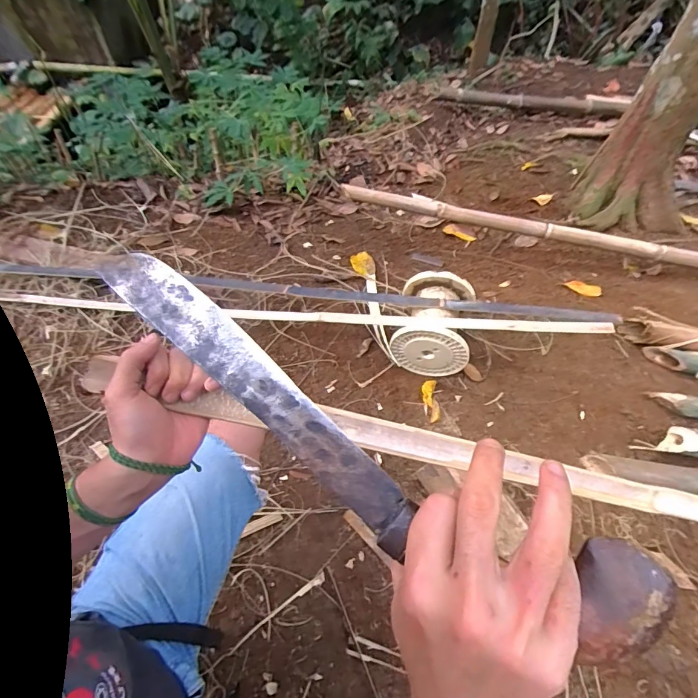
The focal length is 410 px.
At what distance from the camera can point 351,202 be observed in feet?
5.216

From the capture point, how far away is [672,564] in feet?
2.816

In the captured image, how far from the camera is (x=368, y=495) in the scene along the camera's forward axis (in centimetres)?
23.7

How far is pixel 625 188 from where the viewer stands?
4.542 feet

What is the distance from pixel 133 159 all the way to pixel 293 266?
1306 mm

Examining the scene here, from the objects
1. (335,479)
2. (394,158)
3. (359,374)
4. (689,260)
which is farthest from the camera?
(394,158)

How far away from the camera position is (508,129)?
2.010 meters

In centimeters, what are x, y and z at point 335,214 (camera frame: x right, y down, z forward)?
(-5.2, -51.6, 156.8)

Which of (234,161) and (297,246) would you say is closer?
(297,246)

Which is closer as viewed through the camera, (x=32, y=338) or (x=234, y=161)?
(x=32, y=338)

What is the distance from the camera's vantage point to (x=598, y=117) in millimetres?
2023

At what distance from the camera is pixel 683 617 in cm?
80.6

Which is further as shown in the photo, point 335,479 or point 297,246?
point 297,246

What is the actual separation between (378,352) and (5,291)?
1079mm

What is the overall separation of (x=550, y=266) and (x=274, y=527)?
45.49 inches

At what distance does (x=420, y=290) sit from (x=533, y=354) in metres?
0.372

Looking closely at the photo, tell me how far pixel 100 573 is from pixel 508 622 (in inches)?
22.98

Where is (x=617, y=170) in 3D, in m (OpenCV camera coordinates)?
(0.899, -0.599, 1.370)

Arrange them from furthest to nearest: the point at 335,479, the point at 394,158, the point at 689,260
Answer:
the point at 394,158
the point at 689,260
the point at 335,479

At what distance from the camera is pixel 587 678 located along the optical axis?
2.453ft

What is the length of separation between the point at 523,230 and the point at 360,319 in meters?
0.669

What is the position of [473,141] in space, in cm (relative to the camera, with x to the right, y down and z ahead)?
(59.1, -98.0, 193.5)

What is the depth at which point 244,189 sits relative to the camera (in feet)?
5.069
